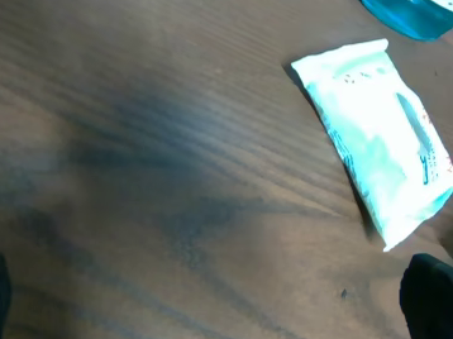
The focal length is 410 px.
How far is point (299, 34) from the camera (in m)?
0.28
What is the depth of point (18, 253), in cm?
17.4
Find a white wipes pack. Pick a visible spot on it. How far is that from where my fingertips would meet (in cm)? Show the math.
Where the fingertips would meet: pixel (198, 276), depth ≈ 9.5 cm
White wipes pack: pixel (372, 113), depth ≈ 24.1 cm
Forward = object depth - fingertip depth = 24.1 - 9.5 = 14.6 cm
Right of the fingertips ≈ 10.1 cm
Down from the fingertips ≈ -4.4 cm
Total distance = sqrt(forward^2 + right^2 + down^2) = sqrt(14.6^2 + 10.1^2 + (-4.4)^2) = 18.3 cm
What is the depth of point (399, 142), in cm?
23.3
